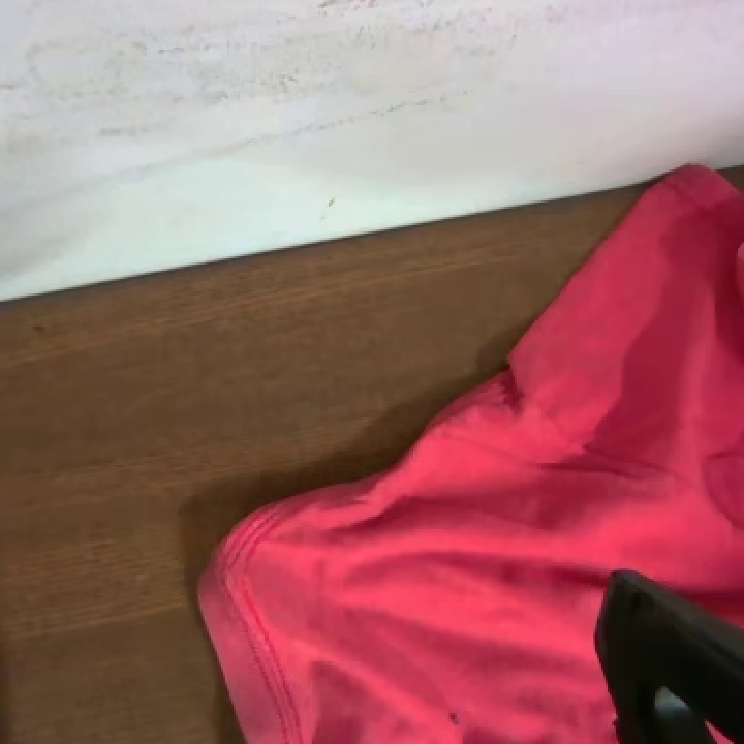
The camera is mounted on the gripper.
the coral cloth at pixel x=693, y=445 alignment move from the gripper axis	0.176 m right, 0.080 m down
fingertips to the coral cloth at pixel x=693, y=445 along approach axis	0.171 m
